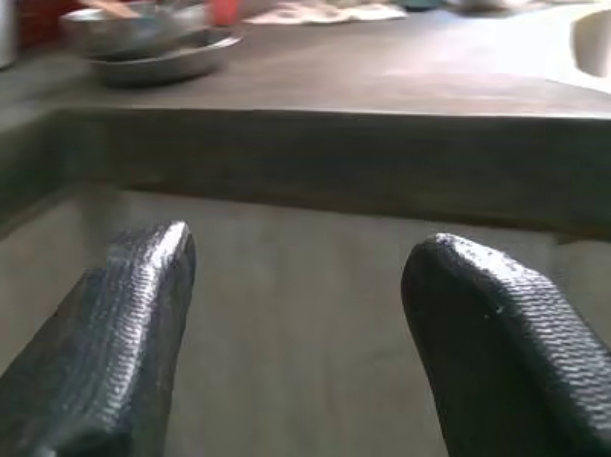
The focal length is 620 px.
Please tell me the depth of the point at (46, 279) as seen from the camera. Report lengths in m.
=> 0.577 m
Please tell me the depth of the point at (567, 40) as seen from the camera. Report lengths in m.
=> 0.623 m
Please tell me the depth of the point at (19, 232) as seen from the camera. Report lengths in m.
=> 0.538 m
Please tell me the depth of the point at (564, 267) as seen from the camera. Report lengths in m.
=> 0.473 m
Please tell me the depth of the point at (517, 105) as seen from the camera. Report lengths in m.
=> 0.443 m
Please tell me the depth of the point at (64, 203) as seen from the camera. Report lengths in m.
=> 0.588 m
